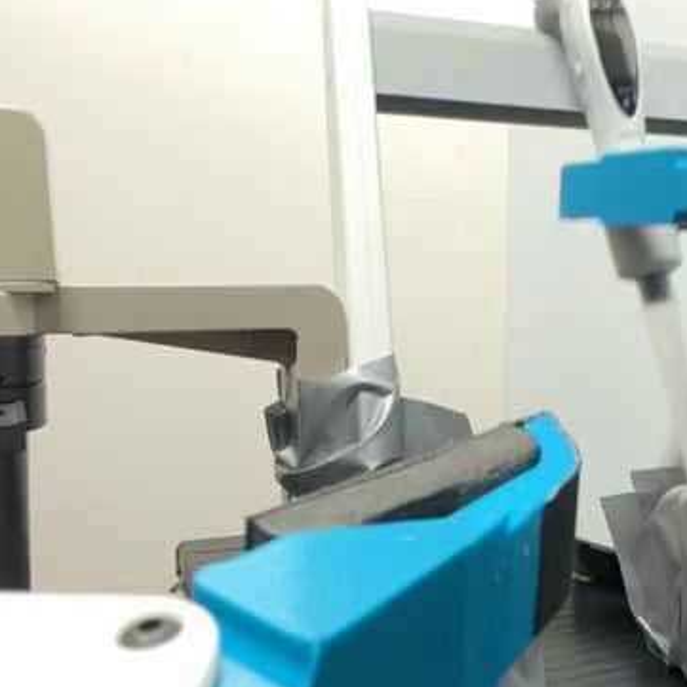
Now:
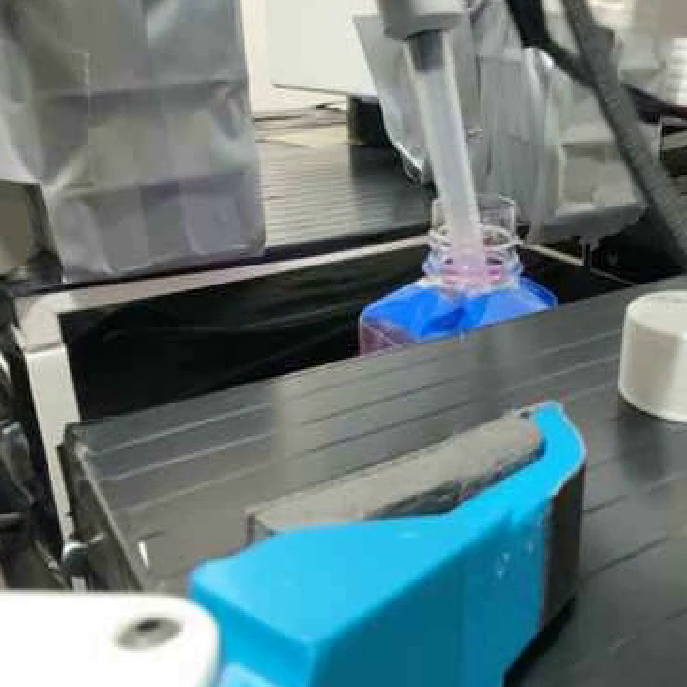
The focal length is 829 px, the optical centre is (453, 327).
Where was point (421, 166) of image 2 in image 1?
[665, 647]
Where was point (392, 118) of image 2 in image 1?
[634, 592]
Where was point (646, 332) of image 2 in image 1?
out of view
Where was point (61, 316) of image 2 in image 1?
out of view
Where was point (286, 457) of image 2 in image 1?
out of view
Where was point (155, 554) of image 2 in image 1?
out of view
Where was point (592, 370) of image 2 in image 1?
out of view
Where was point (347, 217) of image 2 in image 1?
out of view
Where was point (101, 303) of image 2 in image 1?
out of view
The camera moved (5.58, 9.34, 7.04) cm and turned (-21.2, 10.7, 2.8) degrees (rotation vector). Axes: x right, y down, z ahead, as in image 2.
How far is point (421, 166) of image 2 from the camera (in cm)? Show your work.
Same point in image 1: (665, 647)
Lens distortion: small
Corrected for the turn = (665, 647) rotated by (21.2, -10.7, -2.8) degrees = (503, 315)
Disparity in y = 315 − 166 = 149 px
Pixels from centre = 315 − 327 = -12 px
Depth = (focal length × move down − pixels from centre × move ahead) / disparity = (829 × 9.34 − (-12) × 7.04) / 149 = (7742.86 − (-84.48)) / 149 = 7827.34 / 149 = 52.5 cm
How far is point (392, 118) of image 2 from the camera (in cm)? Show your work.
Same point in image 1: (634, 592)
Lens distortion: small
Corrected for the turn = (634, 592) rotated by (21.2, -10.7, -2.8) degrees = (475, 269)
Disparity in y = 269 − 118 = 151 px
Pixels from centre = 269 − 327 = -58 px
Depth = (focal length × move down − pixels from centre × move ahead) / disparity = (829 × 9.34 − (-58) × 7.04) / 151 = (7742.86 − (-408.32)) / 151 = 8151.18 / 151 = 54.0 cm
